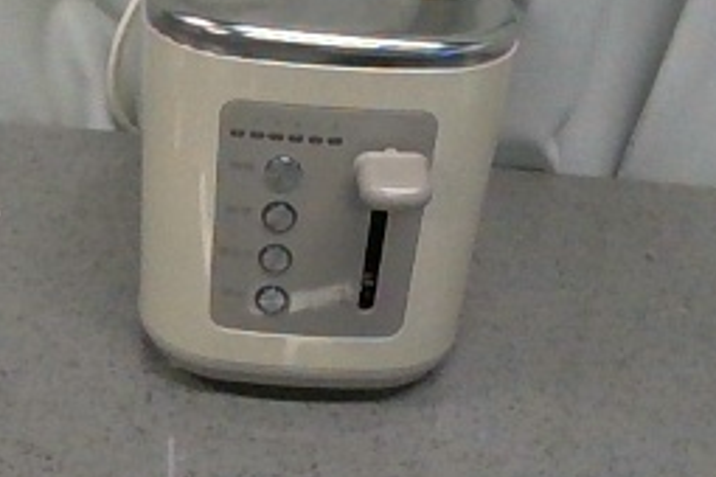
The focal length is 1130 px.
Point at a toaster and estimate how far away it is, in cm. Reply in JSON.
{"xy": [327, 1], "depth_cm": 43.2}
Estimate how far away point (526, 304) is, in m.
0.603
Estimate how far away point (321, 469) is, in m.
0.482
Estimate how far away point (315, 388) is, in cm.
52.6
